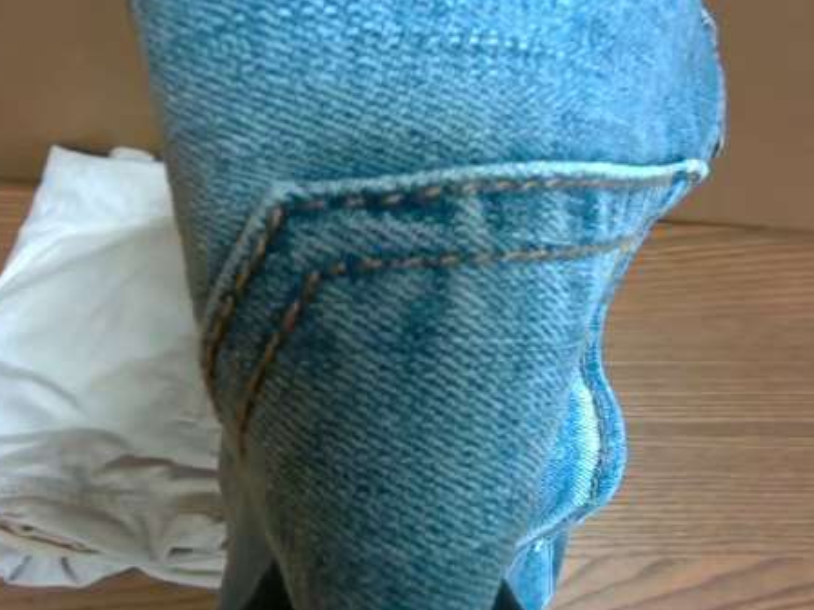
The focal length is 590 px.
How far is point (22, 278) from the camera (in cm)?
38.2
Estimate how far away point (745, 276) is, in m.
0.48
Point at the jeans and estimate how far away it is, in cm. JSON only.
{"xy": [440, 138], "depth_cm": 6.5}
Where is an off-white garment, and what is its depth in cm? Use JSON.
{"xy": [73, 489], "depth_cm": 32.5}
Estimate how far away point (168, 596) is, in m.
0.36
